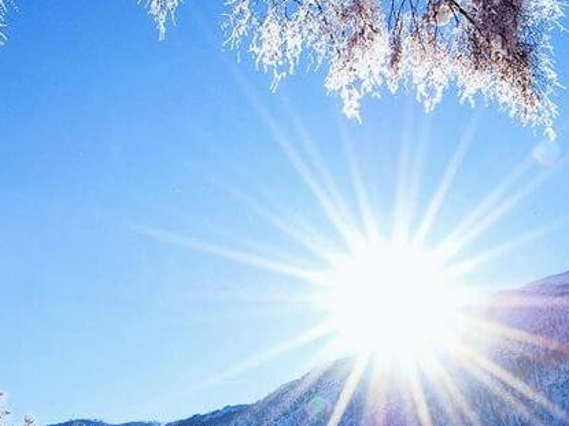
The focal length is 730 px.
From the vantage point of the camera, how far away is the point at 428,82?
386cm

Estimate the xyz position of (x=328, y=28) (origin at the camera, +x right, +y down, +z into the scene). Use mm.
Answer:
(179, -883, 3733)

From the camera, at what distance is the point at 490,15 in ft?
12.1

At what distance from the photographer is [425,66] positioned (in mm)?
3820

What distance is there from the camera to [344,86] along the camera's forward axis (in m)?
3.87

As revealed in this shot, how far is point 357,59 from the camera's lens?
376cm

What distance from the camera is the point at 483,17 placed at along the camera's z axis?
145 inches

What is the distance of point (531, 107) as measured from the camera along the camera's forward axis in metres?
3.75

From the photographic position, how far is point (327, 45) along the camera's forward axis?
3756 mm

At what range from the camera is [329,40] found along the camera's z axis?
3746 millimetres
